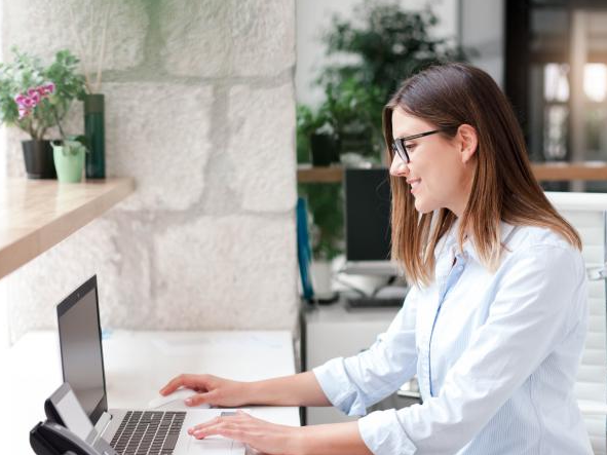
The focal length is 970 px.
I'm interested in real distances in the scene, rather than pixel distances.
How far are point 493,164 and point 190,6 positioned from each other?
3.89 feet

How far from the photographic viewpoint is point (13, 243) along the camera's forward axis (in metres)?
1.20

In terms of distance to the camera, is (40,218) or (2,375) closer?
(40,218)

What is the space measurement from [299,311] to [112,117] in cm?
81

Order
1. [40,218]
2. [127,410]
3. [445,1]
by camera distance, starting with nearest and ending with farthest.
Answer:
[40,218] → [127,410] → [445,1]

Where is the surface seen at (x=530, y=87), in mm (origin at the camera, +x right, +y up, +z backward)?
(1223, 752, -5235)

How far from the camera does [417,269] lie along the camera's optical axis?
185cm

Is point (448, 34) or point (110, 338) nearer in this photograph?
point (110, 338)

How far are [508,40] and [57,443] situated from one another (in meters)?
4.40

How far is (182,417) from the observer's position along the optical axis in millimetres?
1766

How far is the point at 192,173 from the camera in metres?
2.54

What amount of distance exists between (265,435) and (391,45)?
2995mm

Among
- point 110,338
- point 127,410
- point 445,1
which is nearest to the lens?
point 127,410

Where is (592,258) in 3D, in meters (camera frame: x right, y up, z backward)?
(0.72, -0.08, -2.40)

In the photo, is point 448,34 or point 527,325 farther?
point 448,34

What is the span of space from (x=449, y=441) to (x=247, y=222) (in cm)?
116

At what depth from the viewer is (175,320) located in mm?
2578

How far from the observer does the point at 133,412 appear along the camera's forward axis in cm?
180

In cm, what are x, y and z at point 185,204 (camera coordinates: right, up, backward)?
(-31, 6, -255)

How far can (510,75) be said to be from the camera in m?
5.23

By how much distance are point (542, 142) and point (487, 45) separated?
1.98ft

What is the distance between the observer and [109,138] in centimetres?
254

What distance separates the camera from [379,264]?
3007mm
